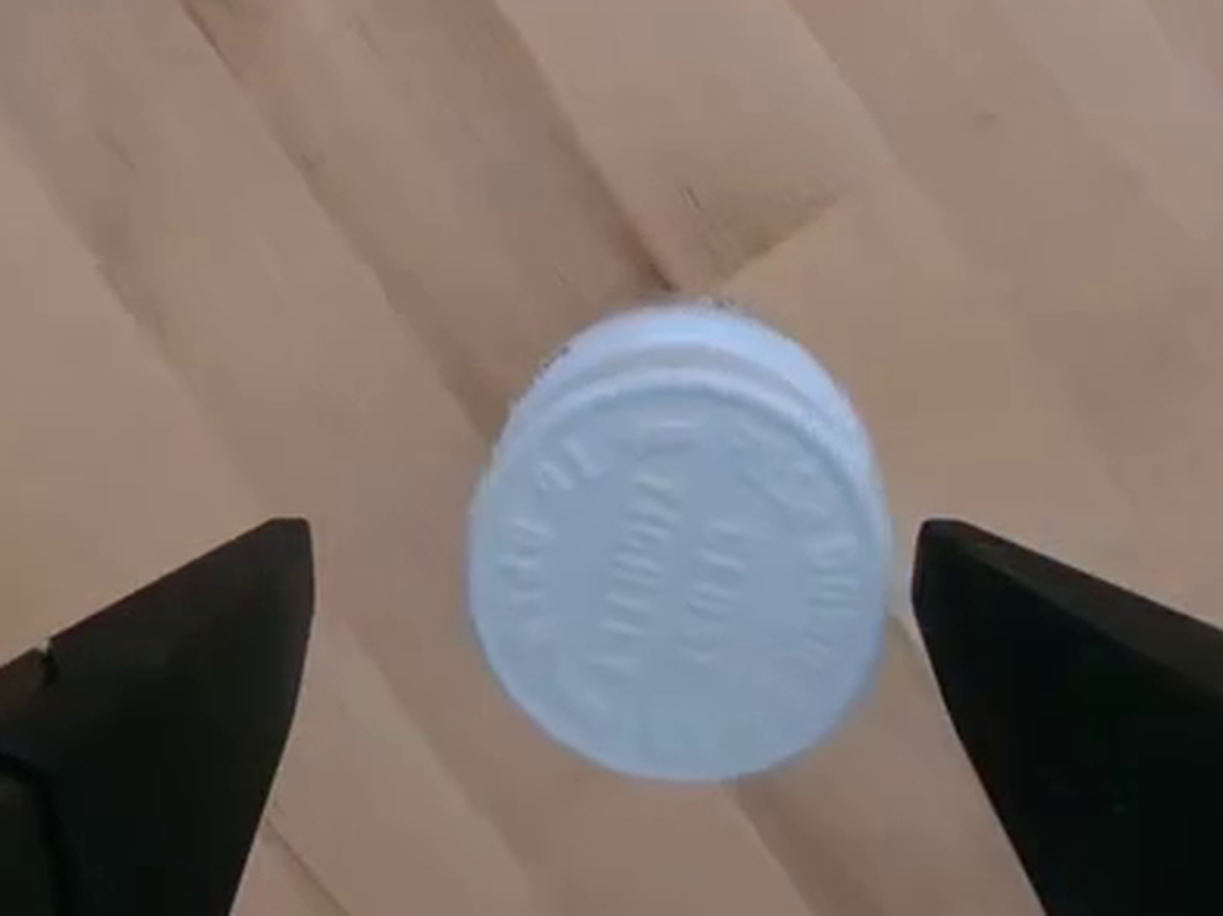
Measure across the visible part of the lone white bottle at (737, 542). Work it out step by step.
True size ~ 4.1 cm
Edges: (465, 542), (892, 542)
Size in the image = 892 - 465 = 427 px
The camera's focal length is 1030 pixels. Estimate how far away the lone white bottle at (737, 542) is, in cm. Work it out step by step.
Distance from the camera = focal length * true size / size in the image = 1030 * 4.1 / 427 = 9.9 cm
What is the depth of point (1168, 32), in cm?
17.0
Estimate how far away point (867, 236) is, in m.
0.18
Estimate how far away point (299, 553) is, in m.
0.10
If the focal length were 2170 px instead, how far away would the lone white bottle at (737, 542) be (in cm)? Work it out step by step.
Distance from the camera = focal length * true size / size in the image = 2170 * 4.1 / 427 = 20.8 cm
